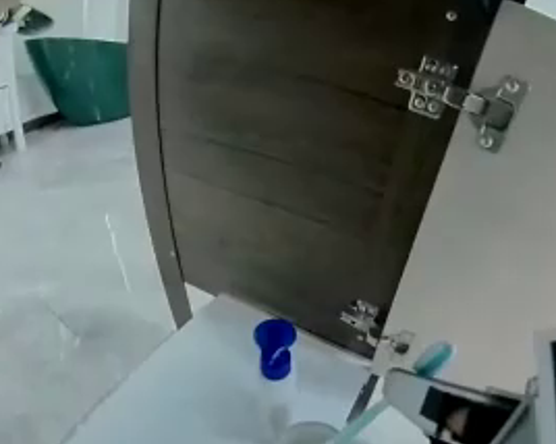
Between the spot at pixel (306, 324) and the spot at pixel (409, 185), the one more in the foreground is the spot at pixel (409, 185).
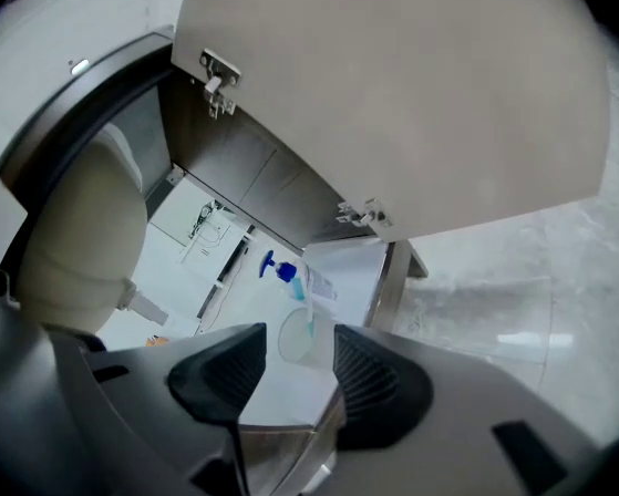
Between the spot at pixel (298, 185) and the cup @ (297, 334), the one more in the foreground is the spot at pixel (298, 185).
